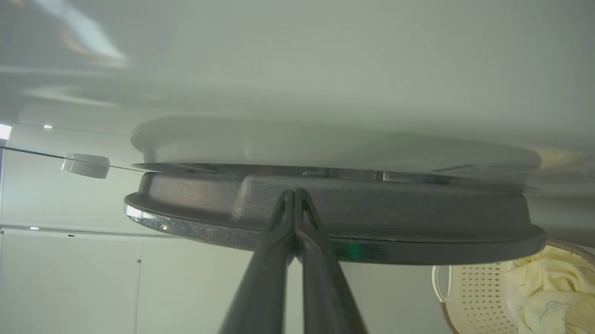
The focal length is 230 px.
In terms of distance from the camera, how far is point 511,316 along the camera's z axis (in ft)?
1.228

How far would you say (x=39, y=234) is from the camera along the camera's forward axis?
79.3 centimetres

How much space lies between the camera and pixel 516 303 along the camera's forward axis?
0.361m

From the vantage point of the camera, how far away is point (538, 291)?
0.339 m

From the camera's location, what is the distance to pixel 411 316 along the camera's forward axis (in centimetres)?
72.0

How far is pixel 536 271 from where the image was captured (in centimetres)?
35.0
